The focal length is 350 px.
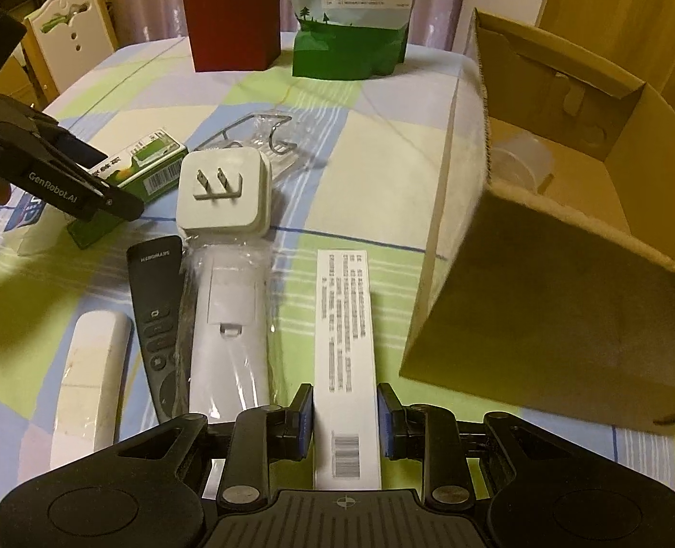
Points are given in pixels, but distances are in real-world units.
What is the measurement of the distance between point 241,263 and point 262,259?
0.013 m

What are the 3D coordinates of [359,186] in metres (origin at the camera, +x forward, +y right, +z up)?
(0.268, 0.016, 0.066)

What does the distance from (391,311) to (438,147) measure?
187mm

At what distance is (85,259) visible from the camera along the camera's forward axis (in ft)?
0.734

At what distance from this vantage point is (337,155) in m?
0.291

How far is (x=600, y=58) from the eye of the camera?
257 mm

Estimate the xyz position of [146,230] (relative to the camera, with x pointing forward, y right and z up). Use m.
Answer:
(0.237, -0.139, 0.034)

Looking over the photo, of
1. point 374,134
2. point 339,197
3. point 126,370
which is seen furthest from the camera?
point 374,134

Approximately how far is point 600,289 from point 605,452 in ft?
0.482

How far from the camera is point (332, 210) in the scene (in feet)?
0.823

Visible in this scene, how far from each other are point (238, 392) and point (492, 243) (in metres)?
0.123

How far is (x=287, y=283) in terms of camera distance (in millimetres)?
213

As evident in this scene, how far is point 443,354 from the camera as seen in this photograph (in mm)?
152

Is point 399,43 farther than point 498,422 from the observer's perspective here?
Yes

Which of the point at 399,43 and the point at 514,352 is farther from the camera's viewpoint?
the point at 399,43

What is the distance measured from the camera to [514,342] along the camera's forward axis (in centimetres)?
12.9

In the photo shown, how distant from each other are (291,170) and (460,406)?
0.209 meters

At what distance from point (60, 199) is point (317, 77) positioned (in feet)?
1.096

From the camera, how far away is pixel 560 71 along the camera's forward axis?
0.291 metres

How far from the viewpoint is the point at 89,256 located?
0.740ft

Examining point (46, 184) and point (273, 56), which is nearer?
point (46, 184)

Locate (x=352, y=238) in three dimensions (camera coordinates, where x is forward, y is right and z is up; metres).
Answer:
(0.236, 0.010, 0.023)

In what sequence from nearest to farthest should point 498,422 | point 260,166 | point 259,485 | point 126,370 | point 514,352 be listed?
1. point 259,485
2. point 498,422
3. point 514,352
4. point 126,370
5. point 260,166
